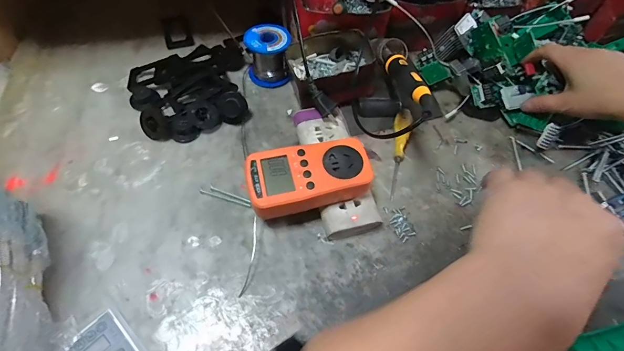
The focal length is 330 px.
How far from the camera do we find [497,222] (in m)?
0.19

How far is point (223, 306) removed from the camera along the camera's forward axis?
32.0cm

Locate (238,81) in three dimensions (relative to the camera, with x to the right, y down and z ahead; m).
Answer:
(-0.108, -0.138, 0.480)

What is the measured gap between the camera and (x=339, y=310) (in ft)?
1.06

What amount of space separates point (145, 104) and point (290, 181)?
25.6 cm

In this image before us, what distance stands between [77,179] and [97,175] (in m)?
0.02

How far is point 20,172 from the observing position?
0.38m

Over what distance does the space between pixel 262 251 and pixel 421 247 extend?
0.18 metres

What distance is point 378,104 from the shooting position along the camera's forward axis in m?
0.46

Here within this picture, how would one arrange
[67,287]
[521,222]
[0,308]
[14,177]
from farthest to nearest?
1. [14,177]
2. [67,287]
3. [0,308]
4. [521,222]

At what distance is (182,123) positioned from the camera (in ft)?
1.36

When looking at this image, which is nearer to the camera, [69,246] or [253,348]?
[253,348]

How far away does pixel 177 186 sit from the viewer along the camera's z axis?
384 millimetres

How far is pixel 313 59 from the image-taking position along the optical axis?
1.532ft

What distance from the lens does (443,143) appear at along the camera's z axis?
0.44 meters

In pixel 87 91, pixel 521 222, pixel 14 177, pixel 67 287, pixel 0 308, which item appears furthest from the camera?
pixel 87 91

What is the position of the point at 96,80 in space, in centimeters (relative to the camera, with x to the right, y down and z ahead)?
(-30.9, -13.7, 46.9)

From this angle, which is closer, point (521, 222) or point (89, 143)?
point (521, 222)

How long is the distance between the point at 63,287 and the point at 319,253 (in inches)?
10.03

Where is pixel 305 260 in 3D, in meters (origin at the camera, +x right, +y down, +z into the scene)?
(-0.006, 0.091, 0.349)

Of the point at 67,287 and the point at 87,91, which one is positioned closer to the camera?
the point at 67,287

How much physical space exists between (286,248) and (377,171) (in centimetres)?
15.2

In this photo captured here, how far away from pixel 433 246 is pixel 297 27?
0.34 meters
